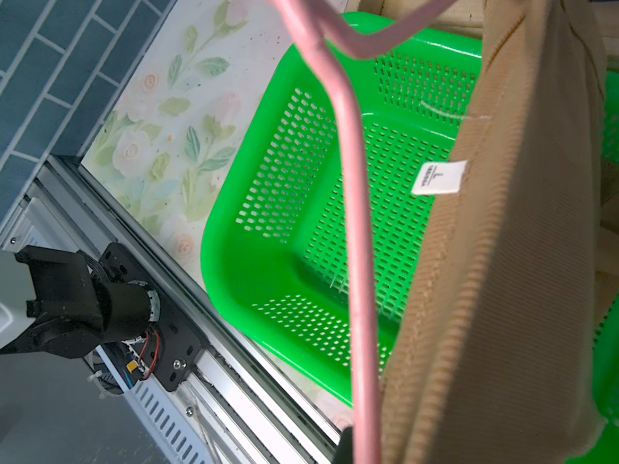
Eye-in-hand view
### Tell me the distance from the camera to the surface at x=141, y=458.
Approx. 0.438 meters

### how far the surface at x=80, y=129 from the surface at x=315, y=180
Approx. 0.440 meters

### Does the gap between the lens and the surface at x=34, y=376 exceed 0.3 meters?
Yes

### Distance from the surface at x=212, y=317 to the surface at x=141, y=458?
Approx. 0.167 meters

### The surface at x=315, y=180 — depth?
Approx. 0.384 meters

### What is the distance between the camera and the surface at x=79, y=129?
Approx. 0.618 meters

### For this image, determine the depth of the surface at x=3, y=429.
Approx. 0.544 meters

